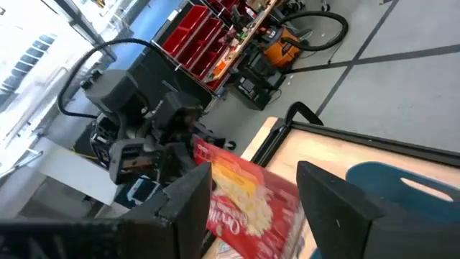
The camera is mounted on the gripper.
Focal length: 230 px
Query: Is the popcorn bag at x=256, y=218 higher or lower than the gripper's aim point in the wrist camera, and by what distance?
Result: down 116 mm
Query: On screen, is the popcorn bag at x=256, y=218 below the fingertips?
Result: yes
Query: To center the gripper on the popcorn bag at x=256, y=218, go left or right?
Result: right
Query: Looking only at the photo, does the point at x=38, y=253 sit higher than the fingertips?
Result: no
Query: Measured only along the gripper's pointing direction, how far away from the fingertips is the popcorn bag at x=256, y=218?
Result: about 101 mm
